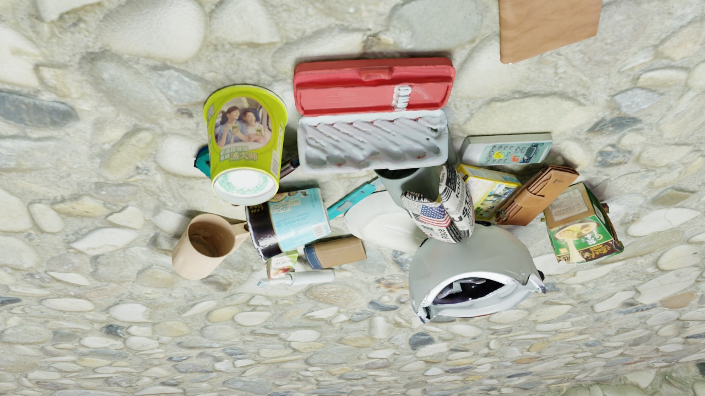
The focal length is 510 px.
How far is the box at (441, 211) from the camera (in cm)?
74.1
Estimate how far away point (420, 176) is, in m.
0.71
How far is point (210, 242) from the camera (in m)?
0.85
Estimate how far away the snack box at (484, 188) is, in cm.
82.2
